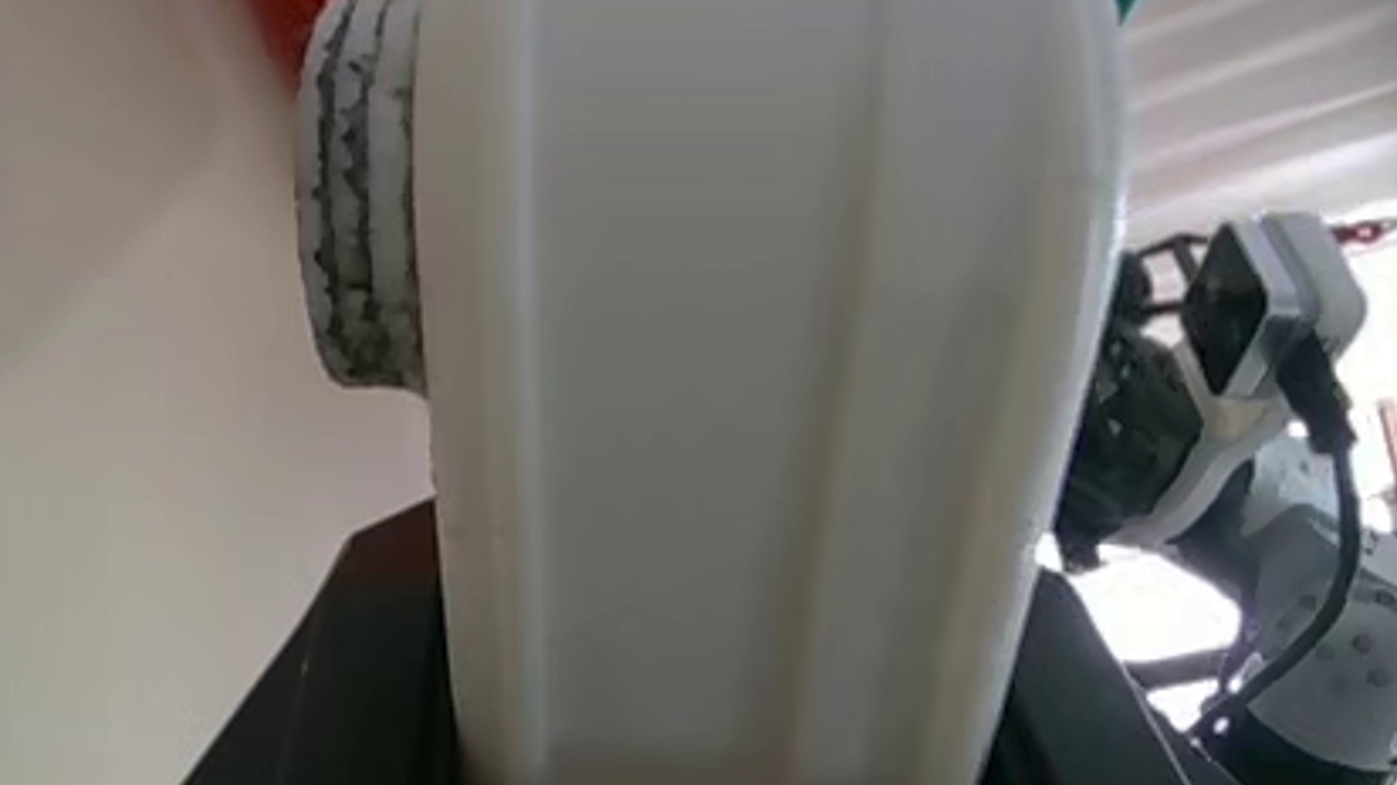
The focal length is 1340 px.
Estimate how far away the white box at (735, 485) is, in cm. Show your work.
Physical span ≈ 2.6 cm
Endpoints: (438, 478), (1057, 494)
Span in pixels = √((1057 − 438)² + (494 − 478)²) = 619 px
Distance = focal length × physical span / span in pixels = 1340 × 2.6 / 619 = 5.6 cm
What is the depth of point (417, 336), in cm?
6.5
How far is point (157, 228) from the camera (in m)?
0.218
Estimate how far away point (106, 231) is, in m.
0.203
